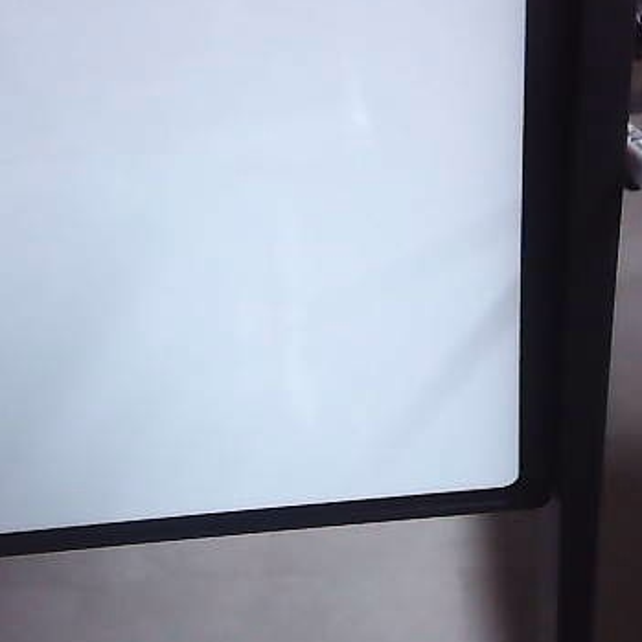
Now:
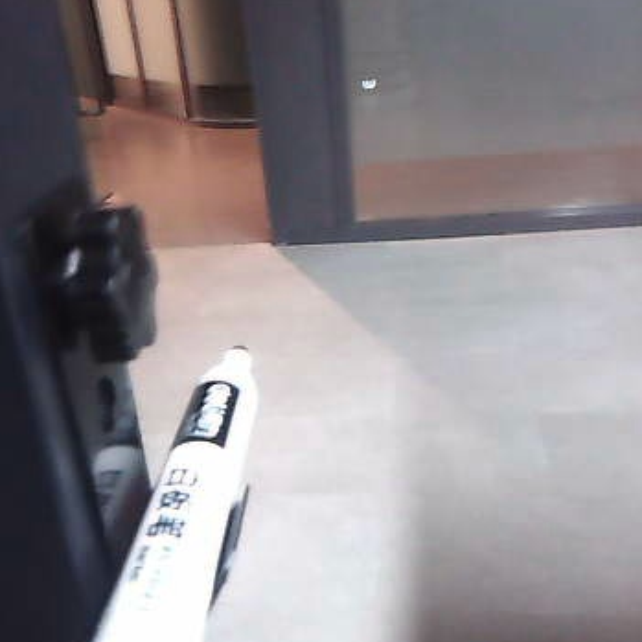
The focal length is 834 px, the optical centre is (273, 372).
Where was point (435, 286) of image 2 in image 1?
hidden
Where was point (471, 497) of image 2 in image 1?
hidden
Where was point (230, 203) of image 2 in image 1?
hidden
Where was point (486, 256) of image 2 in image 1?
hidden
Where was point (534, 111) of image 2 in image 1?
hidden
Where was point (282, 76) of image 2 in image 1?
out of view
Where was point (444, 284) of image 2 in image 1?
hidden
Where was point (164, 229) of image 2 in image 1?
hidden
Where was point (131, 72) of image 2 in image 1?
out of view
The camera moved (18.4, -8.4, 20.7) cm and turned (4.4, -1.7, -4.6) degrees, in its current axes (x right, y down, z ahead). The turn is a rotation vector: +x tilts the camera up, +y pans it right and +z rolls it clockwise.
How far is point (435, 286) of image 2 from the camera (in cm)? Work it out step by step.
Match in image 1: hidden, so can't triangulate
Depth ≈ 249.1 cm
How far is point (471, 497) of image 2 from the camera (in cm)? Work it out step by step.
Match in image 1: hidden, so can't triangulate
Depth ≈ 155.8 cm
